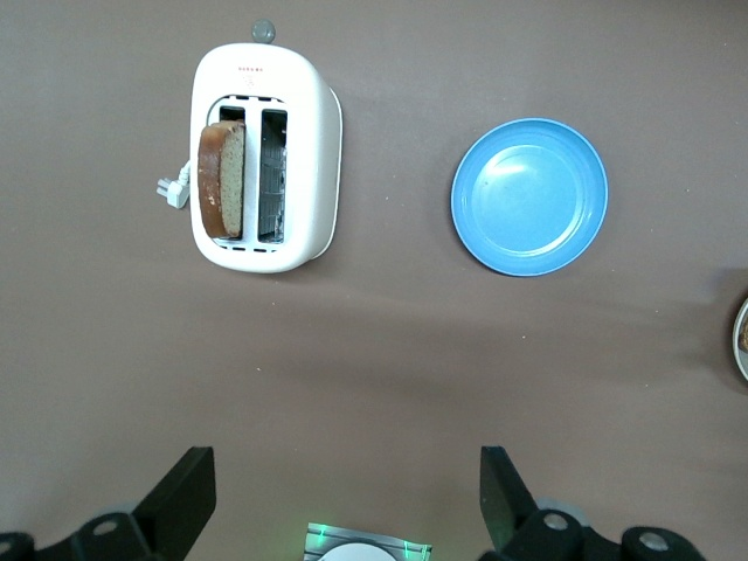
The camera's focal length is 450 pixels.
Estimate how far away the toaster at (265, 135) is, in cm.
43.0
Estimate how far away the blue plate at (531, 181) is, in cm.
56.5
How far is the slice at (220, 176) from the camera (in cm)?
39.9
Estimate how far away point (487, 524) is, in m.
0.14
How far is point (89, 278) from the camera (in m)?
0.64
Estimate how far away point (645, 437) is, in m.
0.65
